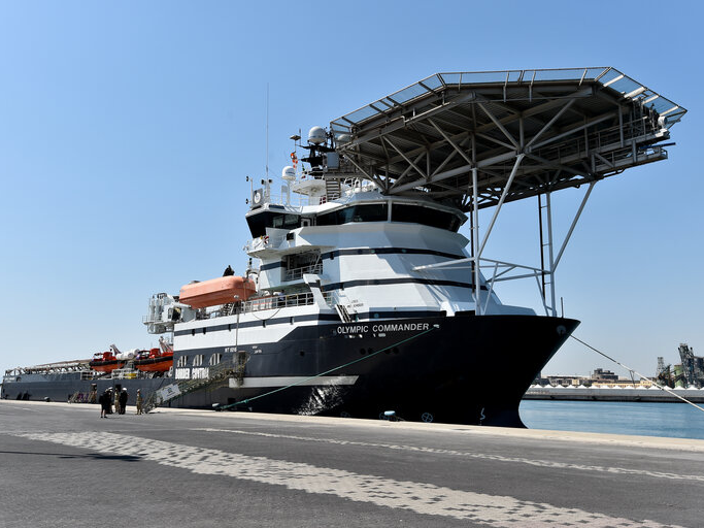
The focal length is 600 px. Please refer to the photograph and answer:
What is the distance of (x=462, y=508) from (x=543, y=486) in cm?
207

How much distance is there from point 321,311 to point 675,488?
18351mm

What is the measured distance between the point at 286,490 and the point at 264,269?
23.6 metres

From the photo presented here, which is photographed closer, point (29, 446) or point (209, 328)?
point (29, 446)

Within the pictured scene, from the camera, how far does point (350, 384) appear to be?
23641mm

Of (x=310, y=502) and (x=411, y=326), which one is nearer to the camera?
(x=310, y=502)

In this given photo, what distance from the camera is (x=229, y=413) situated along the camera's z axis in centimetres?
2757

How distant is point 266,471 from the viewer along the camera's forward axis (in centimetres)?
931

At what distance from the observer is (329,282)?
27.1 meters

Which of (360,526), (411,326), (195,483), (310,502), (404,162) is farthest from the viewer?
(404,162)

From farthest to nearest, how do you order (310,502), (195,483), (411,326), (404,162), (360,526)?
(404,162), (411,326), (195,483), (310,502), (360,526)

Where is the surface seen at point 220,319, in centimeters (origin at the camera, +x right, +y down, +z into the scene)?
(-699, 292, 3152)

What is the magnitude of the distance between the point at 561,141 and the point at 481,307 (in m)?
7.92

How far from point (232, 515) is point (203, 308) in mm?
30098

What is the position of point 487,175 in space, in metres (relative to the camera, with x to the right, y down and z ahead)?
(6.52, -4.26, 28.73)

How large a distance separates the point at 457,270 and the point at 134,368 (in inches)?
1116

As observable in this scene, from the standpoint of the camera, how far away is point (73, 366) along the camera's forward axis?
2191 inches

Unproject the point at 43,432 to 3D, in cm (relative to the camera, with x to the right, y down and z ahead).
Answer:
(-892, 488, 1723)

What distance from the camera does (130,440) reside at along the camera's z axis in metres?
14.5

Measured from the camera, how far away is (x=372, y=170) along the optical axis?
2830cm

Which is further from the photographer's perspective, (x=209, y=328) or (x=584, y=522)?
(x=209, y=328)

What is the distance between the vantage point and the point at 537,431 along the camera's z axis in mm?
17277

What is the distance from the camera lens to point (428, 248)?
27434mm
